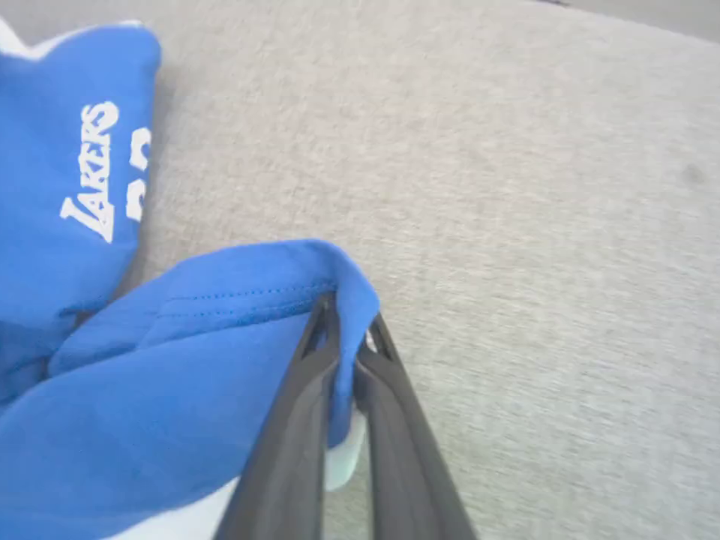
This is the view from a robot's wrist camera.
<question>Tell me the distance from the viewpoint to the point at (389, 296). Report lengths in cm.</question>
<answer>15.0 centimeters, roughly.</answer>
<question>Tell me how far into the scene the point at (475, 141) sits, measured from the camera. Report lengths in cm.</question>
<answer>Approximately 17.5 centimeters.</answer>
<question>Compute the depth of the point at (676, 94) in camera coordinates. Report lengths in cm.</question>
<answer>It's about 19.5 centimeters away.</answer>
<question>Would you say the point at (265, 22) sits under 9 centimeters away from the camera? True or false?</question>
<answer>False</answer>
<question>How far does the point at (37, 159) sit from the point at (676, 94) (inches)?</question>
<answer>Looks like 11.8 inches.</answer>
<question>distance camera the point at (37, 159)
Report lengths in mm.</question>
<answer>Looks like 134 millimeters.</answer>
